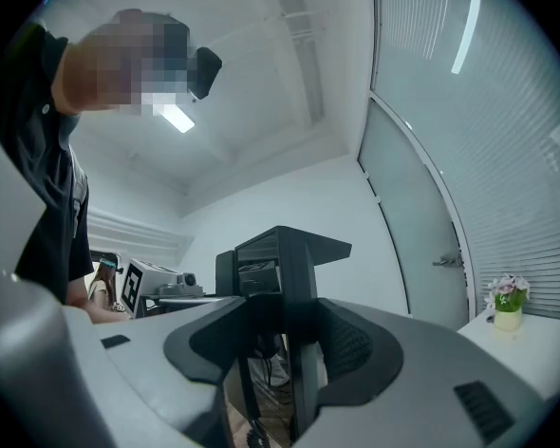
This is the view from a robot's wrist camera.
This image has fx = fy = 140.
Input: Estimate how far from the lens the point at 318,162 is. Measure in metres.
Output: 1.931m
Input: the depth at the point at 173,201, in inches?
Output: 96.9in
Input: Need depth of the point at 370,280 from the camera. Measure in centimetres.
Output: 137.2cm
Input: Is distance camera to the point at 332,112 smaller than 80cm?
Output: No
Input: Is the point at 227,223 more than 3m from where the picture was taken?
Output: No
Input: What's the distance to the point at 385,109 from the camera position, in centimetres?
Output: 76.7cm
